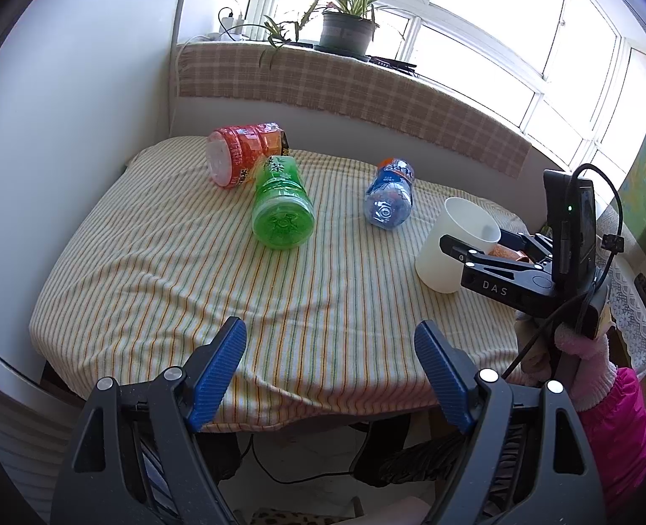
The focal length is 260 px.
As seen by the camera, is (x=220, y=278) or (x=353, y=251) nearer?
(x=220, y=278)

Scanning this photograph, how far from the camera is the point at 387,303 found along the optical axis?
0.840ft

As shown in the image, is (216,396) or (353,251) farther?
(353,251)

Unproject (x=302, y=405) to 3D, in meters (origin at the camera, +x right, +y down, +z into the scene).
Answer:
(-0.017, 0.113, 0.183)

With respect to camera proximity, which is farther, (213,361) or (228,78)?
(228,78)

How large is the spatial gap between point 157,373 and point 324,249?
21.0cm

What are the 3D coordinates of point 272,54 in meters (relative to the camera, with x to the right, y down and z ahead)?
(-0.104, -0.413, 0.385)

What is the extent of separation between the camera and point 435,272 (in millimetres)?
268

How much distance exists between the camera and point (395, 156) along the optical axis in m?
0.55

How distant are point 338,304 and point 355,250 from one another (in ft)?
0.26

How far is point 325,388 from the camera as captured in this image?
0.19 meters

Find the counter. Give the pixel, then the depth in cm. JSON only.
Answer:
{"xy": [117, 257], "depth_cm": 20.8}

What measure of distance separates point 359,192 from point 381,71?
29.0 cm

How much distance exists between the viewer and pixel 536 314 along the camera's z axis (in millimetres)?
129

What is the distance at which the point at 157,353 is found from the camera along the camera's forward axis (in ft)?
0.55

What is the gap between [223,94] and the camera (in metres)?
0.44

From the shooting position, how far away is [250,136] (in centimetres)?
28.7
